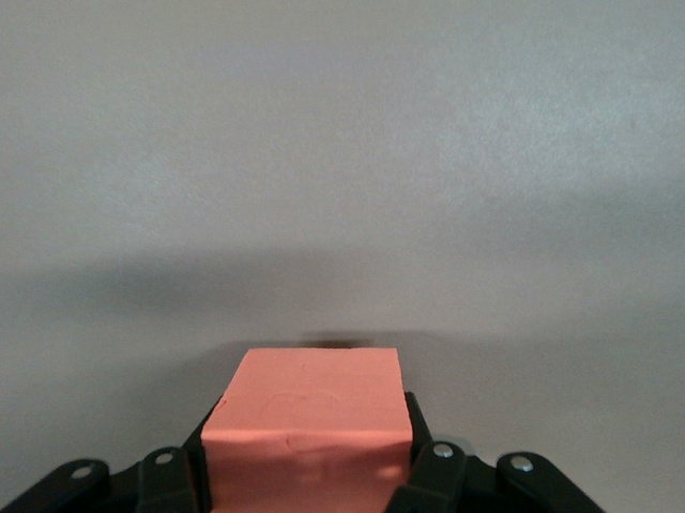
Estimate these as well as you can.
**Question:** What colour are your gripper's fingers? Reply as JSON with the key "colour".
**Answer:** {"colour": "black"}

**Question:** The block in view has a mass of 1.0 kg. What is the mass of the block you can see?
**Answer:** The block has a mass of 1.0 kg.

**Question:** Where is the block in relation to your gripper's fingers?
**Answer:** Between the two fingers

**Question:** Quick one: depth of the spot at (481,448)? Tell me briefly.
**Answer:** Estimated at 20.9 cm.

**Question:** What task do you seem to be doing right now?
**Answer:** Gripping and moving a block

